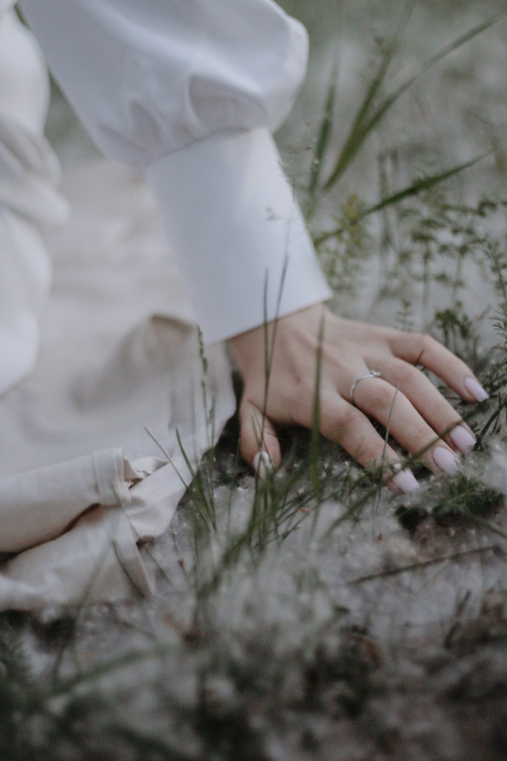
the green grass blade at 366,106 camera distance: 593mm
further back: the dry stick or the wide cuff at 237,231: the wide cuff
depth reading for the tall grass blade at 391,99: 576mm
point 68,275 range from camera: 666mm
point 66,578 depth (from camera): 426mm
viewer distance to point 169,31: 488mm
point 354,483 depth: 440mm
